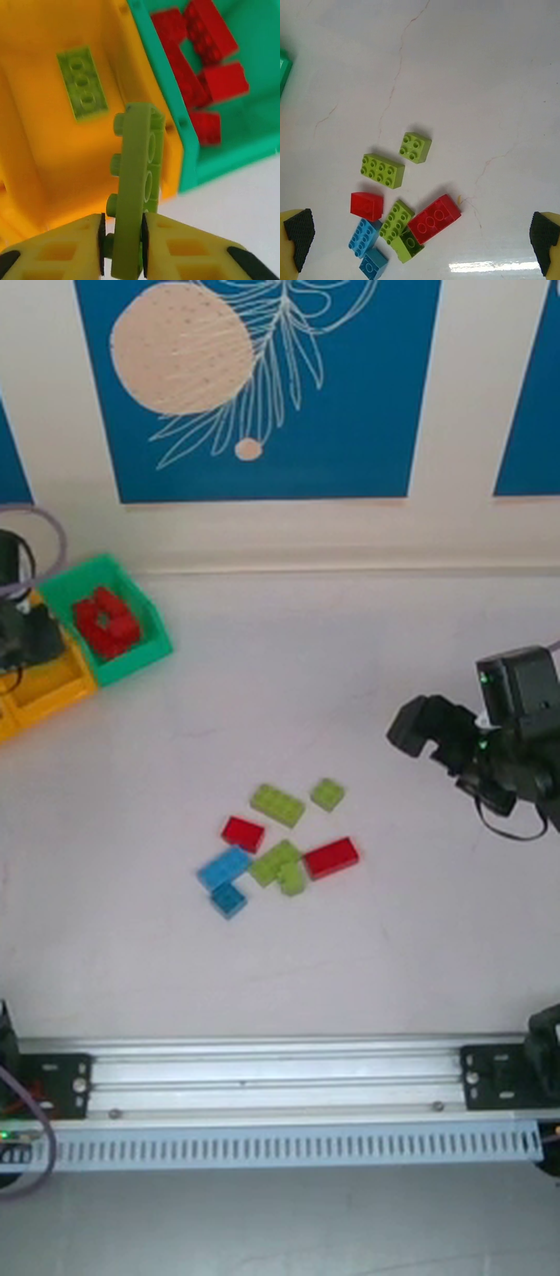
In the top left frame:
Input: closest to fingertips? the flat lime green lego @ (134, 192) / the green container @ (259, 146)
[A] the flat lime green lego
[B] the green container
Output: [A]
